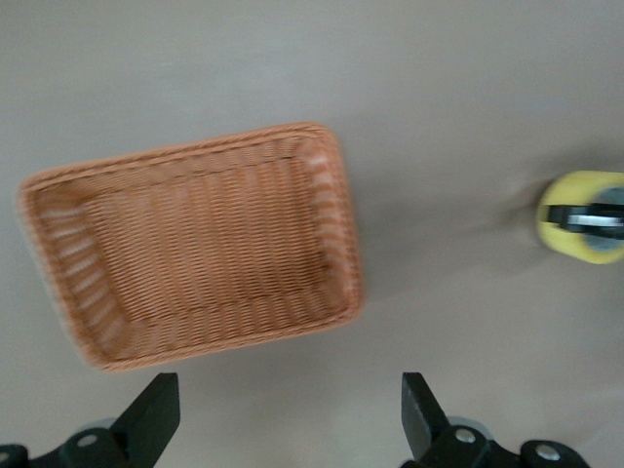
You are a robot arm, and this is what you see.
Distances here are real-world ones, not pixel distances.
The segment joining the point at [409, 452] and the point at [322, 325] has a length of 31 cm.
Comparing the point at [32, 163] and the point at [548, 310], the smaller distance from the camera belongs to the point at [32, 163].
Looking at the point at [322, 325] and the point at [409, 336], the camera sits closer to the point at [322, 325].
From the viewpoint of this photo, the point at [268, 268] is 49 cm away.
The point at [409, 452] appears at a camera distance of 59 cm.
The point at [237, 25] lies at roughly 43 cm from the camera.
